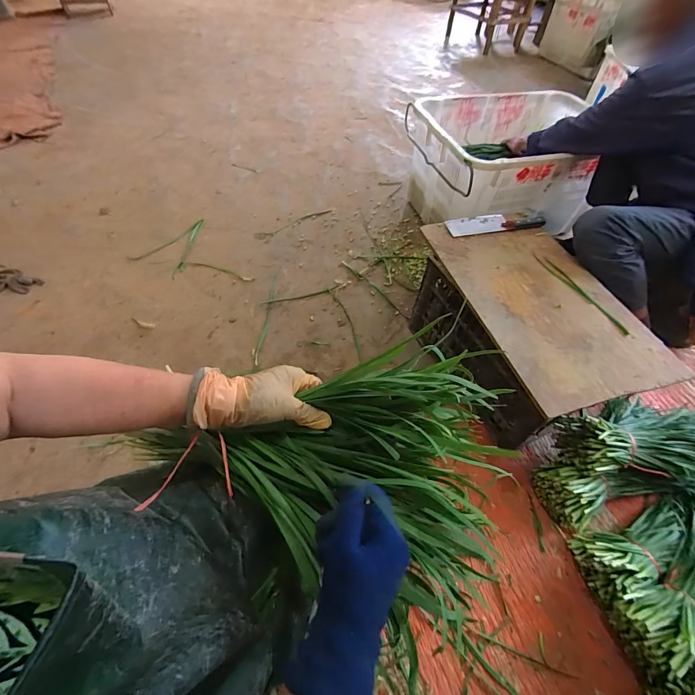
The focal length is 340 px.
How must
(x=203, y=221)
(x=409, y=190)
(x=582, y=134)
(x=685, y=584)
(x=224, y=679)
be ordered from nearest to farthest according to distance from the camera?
(x=224, y=679)
(x=685, y=584)
(x=582, y=134)
(x=203, y=221)
(x=409, y=190)

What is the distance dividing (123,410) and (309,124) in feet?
6.482

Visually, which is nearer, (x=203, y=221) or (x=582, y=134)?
(x=582, y=134)

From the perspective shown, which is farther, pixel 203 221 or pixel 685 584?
pixel 203 221

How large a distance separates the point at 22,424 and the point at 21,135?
83.60 inches

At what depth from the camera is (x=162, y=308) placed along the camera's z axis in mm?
1076

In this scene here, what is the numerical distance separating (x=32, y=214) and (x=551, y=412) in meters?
1.845

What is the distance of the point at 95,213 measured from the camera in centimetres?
135.1

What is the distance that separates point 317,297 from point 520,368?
2.218ft

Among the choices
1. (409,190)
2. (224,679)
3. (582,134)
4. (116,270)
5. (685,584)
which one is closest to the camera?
(224,679)

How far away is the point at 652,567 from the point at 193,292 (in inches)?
52.00

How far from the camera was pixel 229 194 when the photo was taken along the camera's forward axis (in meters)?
1.460

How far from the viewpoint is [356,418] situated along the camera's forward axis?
37.7 cm

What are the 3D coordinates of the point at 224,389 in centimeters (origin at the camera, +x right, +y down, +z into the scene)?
(-12.4, 4.3, 34.4)

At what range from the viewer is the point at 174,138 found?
1649mm

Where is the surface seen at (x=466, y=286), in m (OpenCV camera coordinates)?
(0.271, -0.140, 0.783)

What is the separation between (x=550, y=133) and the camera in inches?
43.89

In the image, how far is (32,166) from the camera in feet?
4.930

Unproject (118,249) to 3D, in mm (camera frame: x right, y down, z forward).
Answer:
(-807, -345, 1206)

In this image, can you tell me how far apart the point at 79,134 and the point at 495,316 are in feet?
7.158

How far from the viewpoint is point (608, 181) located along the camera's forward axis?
1.085m

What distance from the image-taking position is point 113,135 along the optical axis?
67.78 inches

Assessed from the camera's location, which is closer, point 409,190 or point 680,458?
point 680,458
